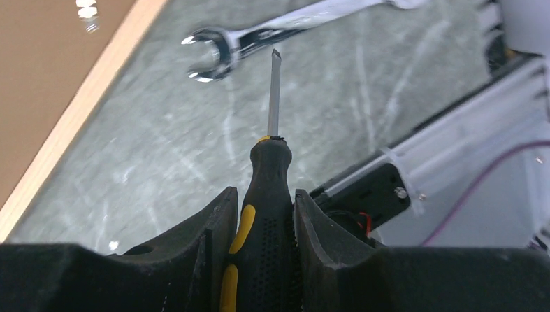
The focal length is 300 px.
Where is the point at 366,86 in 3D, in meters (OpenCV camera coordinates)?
(0.089, -0.067, 0.292)

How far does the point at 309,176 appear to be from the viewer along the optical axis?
32.2cm

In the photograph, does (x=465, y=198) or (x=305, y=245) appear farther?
(x=465, y=198)

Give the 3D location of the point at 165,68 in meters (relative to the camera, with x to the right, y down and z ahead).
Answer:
(-0.090, -0.072, 0.250)

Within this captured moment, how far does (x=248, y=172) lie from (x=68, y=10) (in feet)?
0.64

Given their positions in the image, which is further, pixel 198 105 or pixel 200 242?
pixel 198 105

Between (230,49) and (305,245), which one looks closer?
(305,245)

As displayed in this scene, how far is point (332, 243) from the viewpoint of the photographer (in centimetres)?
8.0

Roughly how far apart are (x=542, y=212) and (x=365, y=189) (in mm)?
299

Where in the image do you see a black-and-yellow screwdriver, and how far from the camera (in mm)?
[268, 199], 127 mm

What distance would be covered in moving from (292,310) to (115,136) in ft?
0.76

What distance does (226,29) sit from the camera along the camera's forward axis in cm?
24.6

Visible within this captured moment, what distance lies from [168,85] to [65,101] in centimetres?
8.1

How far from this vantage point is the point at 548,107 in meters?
0.34

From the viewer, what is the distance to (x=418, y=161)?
0.34m

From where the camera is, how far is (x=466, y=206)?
388 millimetres

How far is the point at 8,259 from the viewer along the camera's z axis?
0.110ft

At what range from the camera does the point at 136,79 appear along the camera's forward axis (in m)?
0.25
